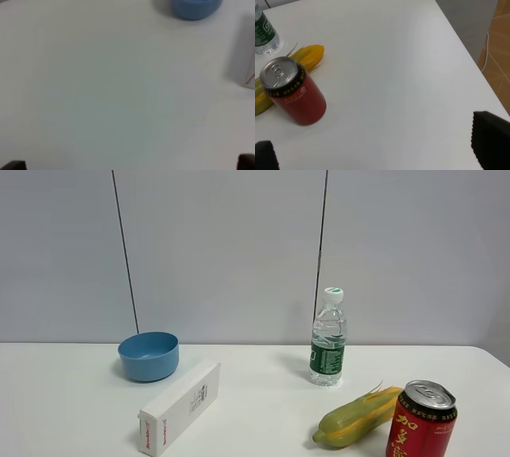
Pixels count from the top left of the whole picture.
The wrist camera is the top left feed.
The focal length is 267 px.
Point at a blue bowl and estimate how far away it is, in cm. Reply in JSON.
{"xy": [194, 8], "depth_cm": 50.3}
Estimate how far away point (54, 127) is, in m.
0.50
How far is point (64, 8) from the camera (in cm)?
63.9
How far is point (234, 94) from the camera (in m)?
0.46
